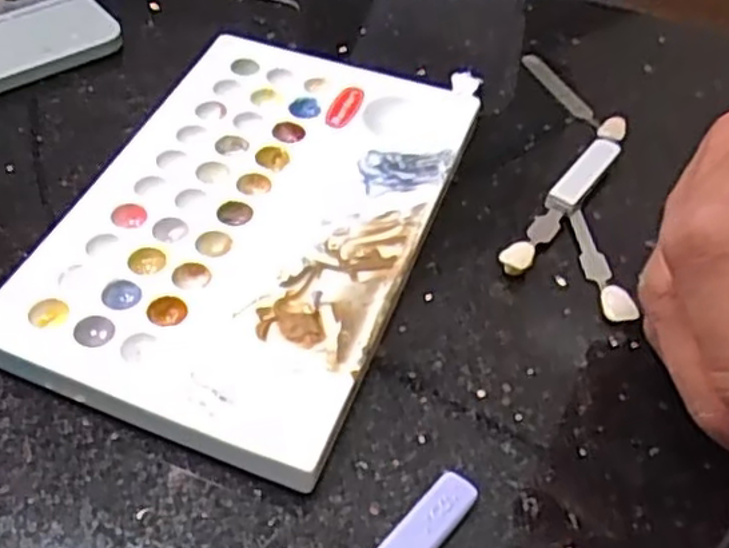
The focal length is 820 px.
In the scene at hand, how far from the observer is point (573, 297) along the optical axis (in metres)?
0.242

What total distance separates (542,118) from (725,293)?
14.3cm

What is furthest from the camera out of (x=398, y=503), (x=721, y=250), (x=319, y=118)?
(x=319, y=118)

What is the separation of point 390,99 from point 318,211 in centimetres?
6.4

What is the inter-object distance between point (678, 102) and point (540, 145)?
0.189 feet

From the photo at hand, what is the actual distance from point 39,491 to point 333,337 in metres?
0.080

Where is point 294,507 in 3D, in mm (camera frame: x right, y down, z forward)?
(-16, 53, 184)

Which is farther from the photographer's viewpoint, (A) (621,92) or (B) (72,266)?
(A) (621,92)

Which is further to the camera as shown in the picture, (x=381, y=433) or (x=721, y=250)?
(x=381, y=433)

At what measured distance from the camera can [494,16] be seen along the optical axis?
345mm

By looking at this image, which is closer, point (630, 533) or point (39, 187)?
point (630, 533)

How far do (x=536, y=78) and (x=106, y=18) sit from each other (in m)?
0.160

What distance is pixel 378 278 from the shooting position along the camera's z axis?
0.221 metres

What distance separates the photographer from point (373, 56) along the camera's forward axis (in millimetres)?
317

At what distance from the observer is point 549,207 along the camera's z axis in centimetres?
26.2

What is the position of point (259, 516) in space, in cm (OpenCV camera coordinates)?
(-2.4, 5.5, 18.1)

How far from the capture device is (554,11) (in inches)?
13.86

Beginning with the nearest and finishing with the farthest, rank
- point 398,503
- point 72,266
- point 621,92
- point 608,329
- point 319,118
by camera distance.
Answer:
point 398,503, point 72,266, point 608,329, point 319,118, point 621,92

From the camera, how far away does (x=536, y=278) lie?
24.5cm

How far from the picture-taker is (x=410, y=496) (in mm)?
190

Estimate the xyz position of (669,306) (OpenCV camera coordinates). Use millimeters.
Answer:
(63, 8, 185)

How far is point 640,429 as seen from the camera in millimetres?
212
